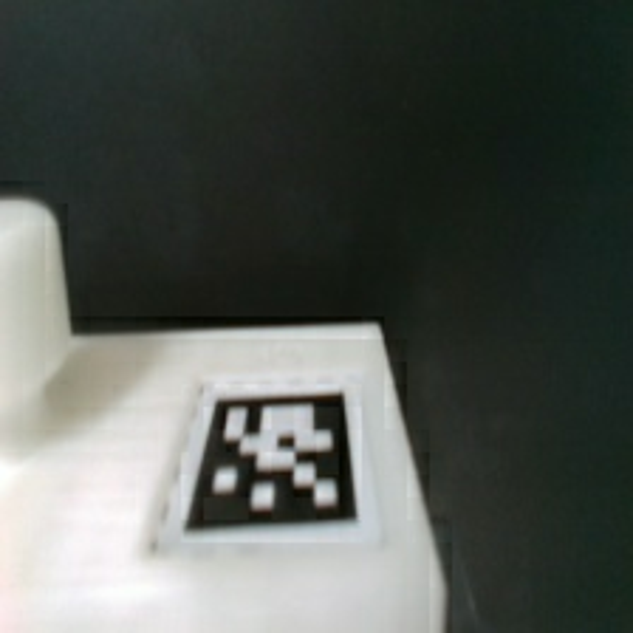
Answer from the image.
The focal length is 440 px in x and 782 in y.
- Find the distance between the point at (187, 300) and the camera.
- Estimated at 0.100 m.
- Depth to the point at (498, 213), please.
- I'd say 0.103 m.
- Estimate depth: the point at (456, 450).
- That's 0.112 m.
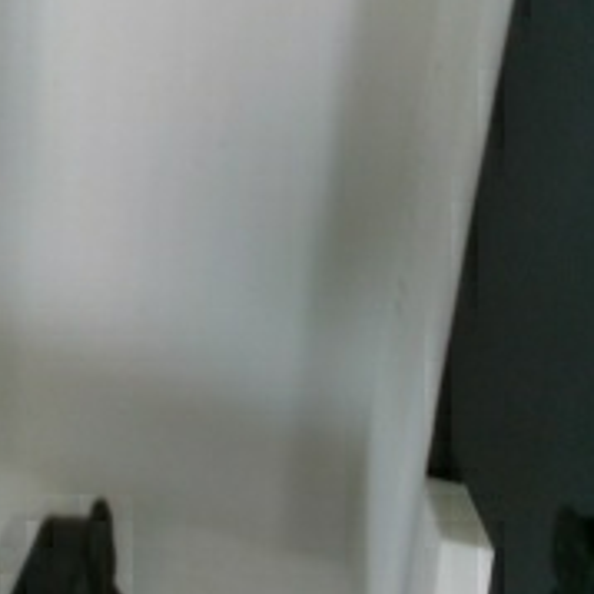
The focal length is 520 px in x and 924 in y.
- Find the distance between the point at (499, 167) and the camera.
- Estimated at 0.208 m.
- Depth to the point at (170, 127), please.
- I'd say 0.200 m.
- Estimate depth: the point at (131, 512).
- That's 0.224 m.
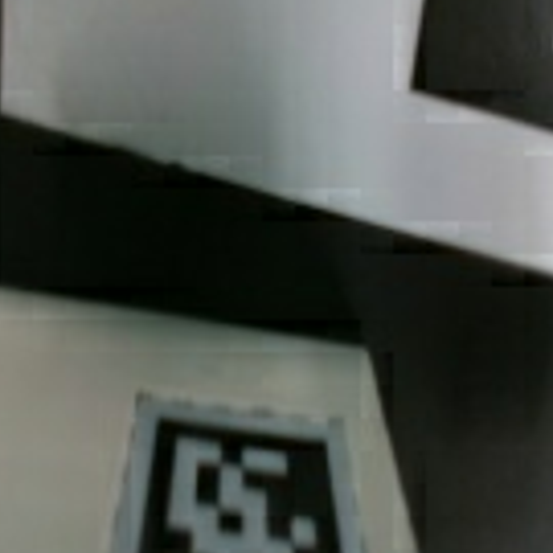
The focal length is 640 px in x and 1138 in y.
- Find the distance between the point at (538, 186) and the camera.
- Estimated at 0.090 m.
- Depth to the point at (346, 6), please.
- I'd say 0.084 m.
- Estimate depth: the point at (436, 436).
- That's 0.097 m.
